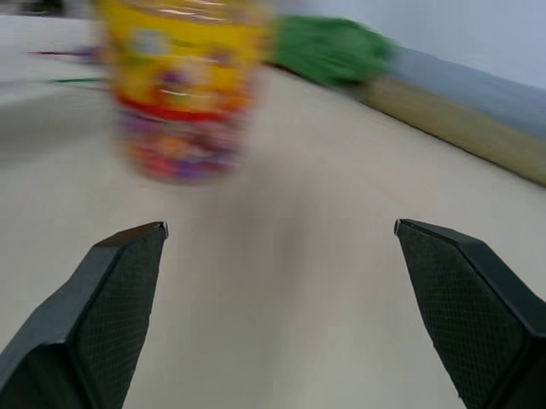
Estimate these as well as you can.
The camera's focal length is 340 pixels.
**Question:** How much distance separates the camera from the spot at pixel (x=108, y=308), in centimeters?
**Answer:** 6.5 centimeters

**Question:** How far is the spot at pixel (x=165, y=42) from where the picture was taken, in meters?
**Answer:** 0.241 meters

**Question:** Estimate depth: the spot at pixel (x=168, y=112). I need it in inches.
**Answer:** 10.9 inches

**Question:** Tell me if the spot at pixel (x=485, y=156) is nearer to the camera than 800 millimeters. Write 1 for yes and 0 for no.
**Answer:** 1

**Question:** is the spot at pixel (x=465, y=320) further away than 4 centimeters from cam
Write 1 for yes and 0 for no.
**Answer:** 1

